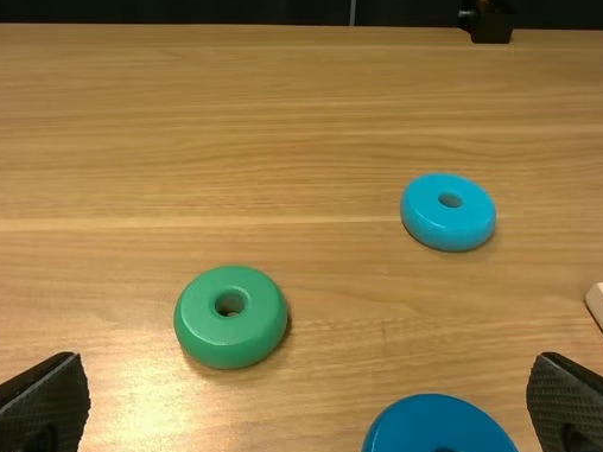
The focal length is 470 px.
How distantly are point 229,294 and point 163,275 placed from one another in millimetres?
54

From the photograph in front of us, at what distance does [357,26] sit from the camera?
0.570m

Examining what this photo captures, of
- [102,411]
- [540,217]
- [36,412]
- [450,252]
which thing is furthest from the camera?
[540,217]

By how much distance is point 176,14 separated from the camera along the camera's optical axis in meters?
0.578

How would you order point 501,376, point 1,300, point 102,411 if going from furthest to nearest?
point 1,300, point 501,376, point 102,411

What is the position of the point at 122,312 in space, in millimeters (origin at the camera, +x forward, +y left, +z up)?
(254, 98, -47)

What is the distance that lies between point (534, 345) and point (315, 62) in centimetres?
36.1

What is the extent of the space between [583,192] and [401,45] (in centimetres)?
28.1

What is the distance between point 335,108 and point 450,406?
29.1 centimetres

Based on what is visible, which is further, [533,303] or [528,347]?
[533,303]

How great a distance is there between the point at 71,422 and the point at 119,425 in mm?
151

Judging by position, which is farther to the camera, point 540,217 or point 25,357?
point 540,217

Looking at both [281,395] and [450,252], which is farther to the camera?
[450,252]

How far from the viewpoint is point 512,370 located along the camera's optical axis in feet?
0.774

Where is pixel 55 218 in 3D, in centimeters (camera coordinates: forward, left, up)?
(30.5, 16.3, 0.5)

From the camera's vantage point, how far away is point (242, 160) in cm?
36.0

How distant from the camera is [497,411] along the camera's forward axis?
0.723ft

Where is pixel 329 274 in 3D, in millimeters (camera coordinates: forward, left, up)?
(279, -17, -29)

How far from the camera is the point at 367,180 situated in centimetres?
34.7

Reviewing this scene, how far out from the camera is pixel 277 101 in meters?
0.430

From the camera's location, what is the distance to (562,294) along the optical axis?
0.896 ft

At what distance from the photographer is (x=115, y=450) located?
0.201m

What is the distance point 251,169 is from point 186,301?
0.471 feet
